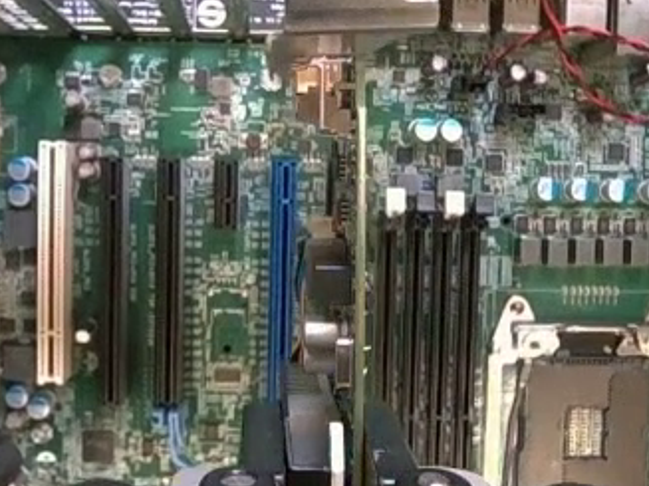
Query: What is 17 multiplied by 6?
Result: 102
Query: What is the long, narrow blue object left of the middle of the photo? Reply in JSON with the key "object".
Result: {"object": "expansion slot"}
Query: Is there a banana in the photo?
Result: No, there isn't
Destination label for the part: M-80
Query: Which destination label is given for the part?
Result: M-80
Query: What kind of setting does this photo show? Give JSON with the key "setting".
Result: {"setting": "inside of a computer"}
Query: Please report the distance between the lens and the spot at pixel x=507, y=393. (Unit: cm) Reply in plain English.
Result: I'd say 29.8 centimetres.
